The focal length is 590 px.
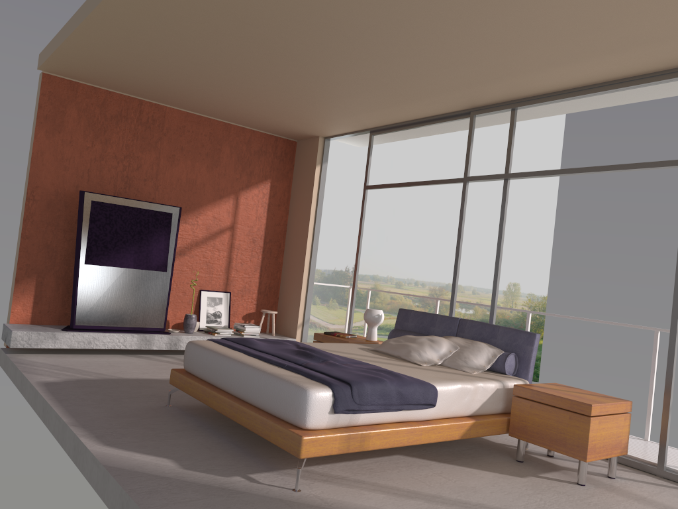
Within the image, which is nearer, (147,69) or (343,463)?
(343,463)

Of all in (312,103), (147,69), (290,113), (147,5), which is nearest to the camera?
(147,5)

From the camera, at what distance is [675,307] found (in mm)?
4456

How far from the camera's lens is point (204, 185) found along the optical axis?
7945mm

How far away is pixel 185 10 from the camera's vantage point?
4601 millimetres

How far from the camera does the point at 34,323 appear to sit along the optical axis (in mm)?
6751

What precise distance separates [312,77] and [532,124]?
2144cm

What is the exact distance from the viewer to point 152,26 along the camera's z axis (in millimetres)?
5000

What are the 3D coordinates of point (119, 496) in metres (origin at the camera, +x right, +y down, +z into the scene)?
(-1.16, 1.28, 3.10)

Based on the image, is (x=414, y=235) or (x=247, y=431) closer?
(x=247, y=431)

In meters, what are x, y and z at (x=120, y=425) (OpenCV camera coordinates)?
(-1.55, 1.21, 4.16)

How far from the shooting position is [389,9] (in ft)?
13.8

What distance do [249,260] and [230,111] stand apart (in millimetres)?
2099

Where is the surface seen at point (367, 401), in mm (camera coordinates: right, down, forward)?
(179, 914, 3641)

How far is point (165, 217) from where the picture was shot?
7226mm

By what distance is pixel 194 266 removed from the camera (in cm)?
791

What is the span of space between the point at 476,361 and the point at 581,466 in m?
1.16

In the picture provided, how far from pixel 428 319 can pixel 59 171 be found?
180 inches

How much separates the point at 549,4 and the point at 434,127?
11.0 feet

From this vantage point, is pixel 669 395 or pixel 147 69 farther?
pixel 147 69

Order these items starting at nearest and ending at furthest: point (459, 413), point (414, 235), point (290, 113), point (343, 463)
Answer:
point (343, 463) → point (459, 413) → point (290, 113) → point (414, 235)

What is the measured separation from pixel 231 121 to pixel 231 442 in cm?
513

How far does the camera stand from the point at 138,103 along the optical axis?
290 inches
